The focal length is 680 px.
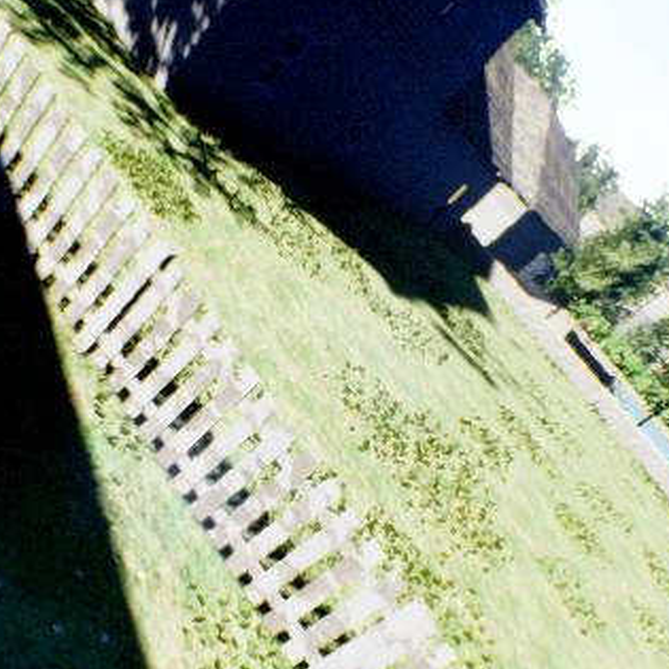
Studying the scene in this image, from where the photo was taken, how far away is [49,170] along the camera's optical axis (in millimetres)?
6252

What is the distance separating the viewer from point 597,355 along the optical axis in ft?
179

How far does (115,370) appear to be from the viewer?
592cm

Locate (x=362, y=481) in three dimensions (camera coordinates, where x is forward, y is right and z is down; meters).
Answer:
(8.54, 0.34, 1.91)

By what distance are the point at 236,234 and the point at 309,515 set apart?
7076 millimetres

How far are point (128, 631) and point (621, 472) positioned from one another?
23572mm

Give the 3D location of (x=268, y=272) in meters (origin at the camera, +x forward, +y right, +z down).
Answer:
(11.26, -1.10, -0.93)

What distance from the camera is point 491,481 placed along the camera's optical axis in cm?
1258

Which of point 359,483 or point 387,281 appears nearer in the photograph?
point 359,483

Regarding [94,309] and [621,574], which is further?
[621,574]

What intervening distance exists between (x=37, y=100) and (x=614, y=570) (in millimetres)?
14306

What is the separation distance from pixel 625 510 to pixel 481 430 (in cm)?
881

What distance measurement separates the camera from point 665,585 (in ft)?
57.8

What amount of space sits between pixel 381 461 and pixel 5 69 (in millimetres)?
6351

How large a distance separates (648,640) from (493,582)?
575 cm

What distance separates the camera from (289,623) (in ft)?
17.0

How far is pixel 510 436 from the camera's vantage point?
1599 centimetres

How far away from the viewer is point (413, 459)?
1027 centimetres

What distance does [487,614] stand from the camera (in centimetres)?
857

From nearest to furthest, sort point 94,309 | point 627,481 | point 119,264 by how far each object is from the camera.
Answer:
point 119,264, point 94,309, point 627,481

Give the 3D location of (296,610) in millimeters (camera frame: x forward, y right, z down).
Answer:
(5145, -306, 2206)

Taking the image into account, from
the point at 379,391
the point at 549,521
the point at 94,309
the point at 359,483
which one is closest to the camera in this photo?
the point at 94,309

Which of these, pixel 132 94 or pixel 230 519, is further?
pixel 132 94
